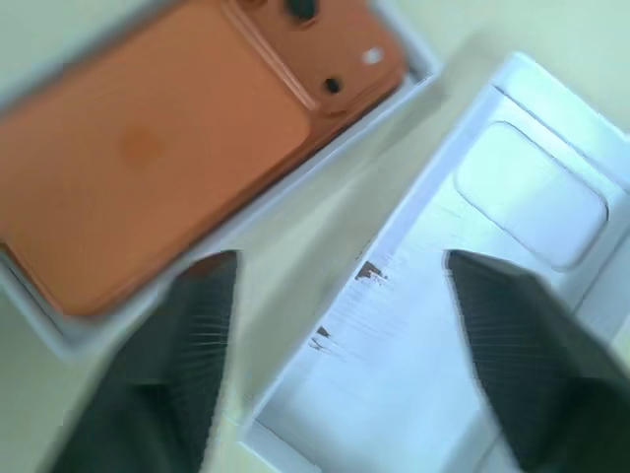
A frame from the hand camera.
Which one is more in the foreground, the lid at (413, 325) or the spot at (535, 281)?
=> spot at (535, 281)
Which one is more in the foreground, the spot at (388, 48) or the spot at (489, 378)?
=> spot at (489, 378)
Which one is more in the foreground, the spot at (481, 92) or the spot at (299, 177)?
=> spot at (299, 177)
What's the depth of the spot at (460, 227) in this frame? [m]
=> 0.187
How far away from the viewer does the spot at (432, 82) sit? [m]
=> 0.192
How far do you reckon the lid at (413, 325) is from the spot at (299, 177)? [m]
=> 0.085
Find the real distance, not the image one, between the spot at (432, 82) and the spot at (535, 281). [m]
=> 0.145
